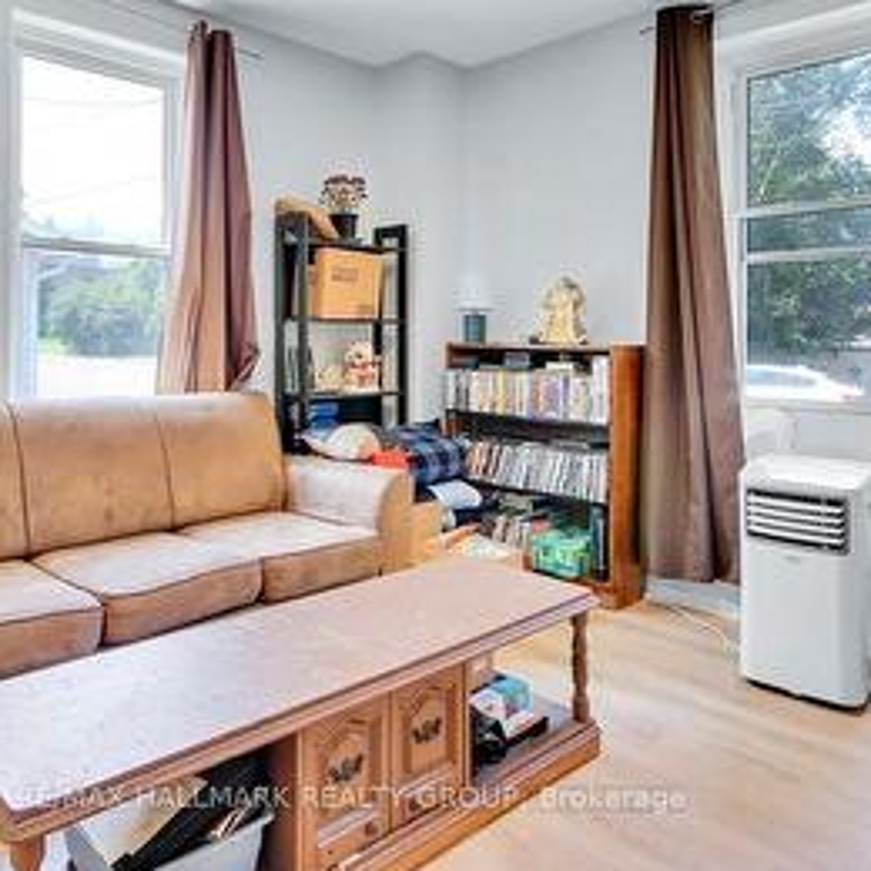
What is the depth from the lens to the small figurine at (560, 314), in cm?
339.6
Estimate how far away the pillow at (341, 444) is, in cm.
310.1
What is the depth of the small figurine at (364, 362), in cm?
362.1
